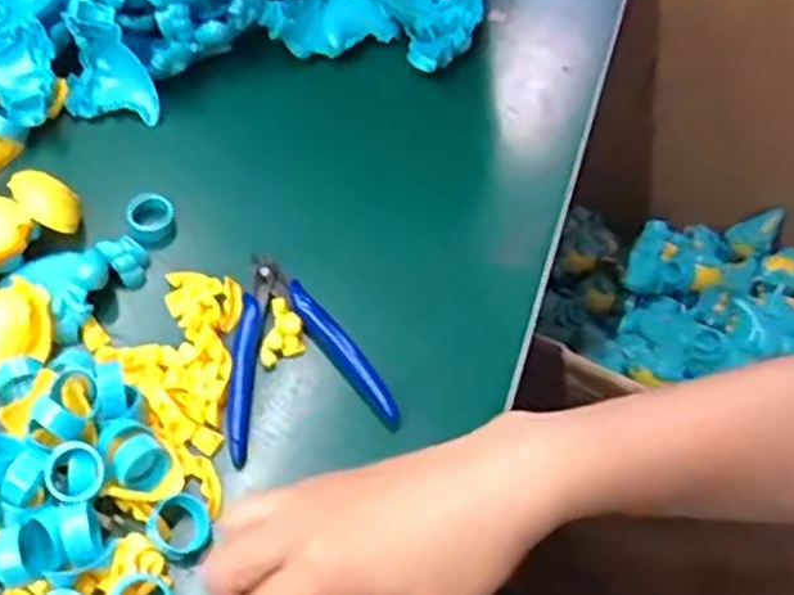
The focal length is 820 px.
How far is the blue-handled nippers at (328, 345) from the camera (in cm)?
41.1
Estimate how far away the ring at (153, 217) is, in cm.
45.4
